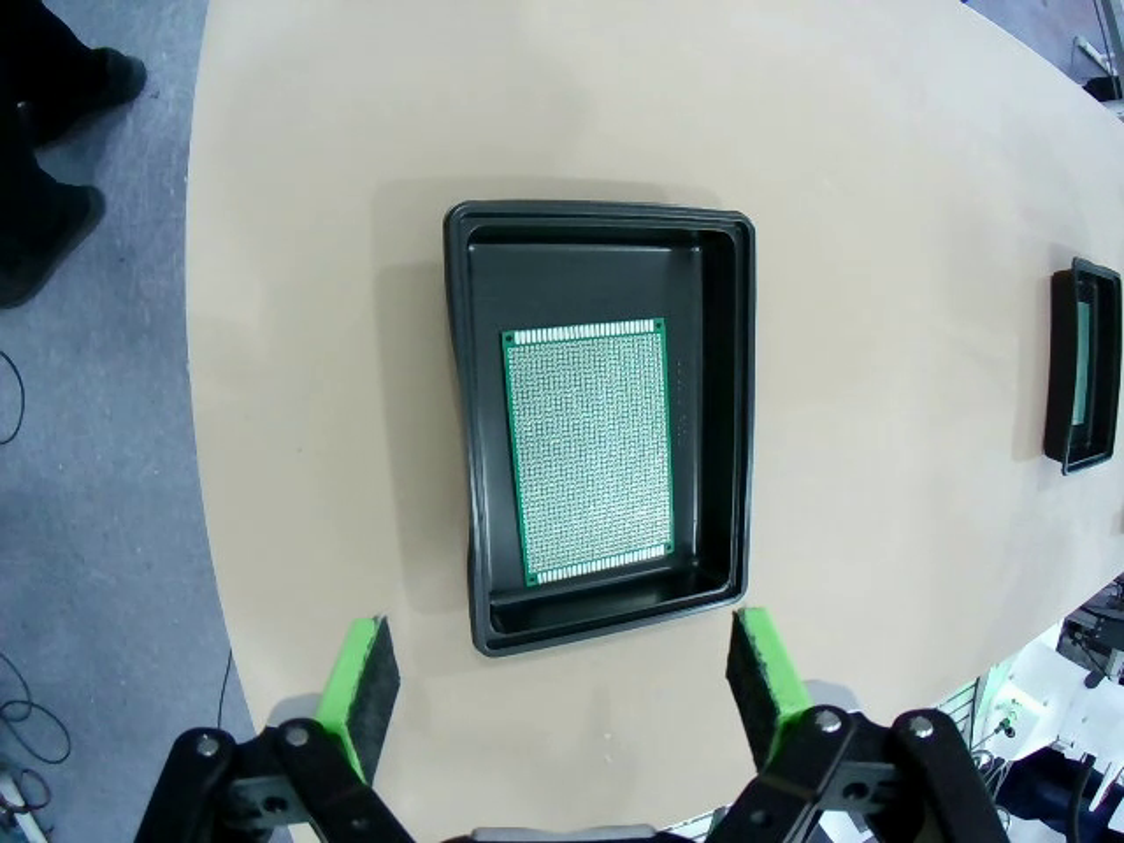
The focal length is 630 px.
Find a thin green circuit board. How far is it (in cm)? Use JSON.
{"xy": [587, 385], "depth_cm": 28.8}
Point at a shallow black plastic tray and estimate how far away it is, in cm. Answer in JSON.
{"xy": [529, 264], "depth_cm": 27.0}
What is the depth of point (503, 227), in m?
0.242
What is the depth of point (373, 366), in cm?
25.6
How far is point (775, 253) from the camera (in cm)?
31.6
